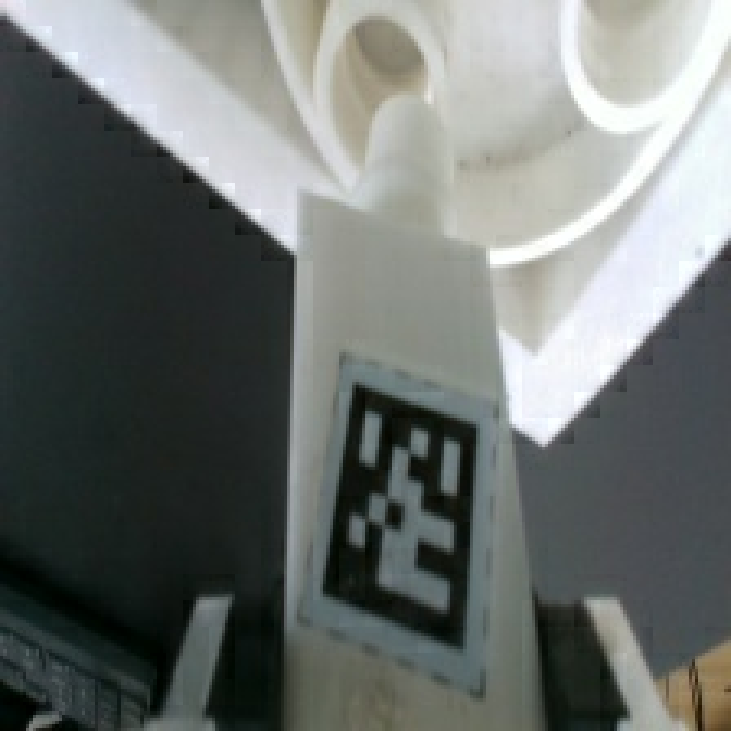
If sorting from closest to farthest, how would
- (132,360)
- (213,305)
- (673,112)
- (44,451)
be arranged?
1. (673,112)
2. (213,305)
3. (132,360)
4. (44,451)

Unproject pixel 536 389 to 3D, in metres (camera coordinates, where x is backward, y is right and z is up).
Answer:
(-0.159, 0.051, -0.005)

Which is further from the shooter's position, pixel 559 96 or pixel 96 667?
pixel 96 667

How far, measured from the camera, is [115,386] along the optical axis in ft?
0.82

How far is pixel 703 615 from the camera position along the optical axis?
252 mm

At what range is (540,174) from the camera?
5.67 inches

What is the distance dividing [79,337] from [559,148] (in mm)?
211

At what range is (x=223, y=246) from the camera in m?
0.20

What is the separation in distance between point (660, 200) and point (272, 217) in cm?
9.9

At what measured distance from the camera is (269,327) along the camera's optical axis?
213mm

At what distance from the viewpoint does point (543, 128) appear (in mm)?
143

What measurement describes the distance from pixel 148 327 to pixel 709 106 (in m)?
0.21

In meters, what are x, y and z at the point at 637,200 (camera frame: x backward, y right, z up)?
(-0.128, 0.066, 0.022)

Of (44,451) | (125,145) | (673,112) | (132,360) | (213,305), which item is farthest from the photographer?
(44,451)

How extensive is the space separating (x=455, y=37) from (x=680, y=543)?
17.5 centimetres

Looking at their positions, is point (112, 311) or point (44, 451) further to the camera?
point (44, 451)

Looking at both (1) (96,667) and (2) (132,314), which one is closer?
(2) (132,314)

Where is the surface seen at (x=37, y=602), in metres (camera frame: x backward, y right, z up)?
(-0.386, -0.249, -0.102)

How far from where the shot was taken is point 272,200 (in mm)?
142

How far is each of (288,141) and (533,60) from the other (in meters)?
0.07

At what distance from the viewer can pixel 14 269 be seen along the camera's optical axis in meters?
0.22

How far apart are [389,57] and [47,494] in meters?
0.28

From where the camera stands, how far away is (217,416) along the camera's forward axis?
248 millimetres
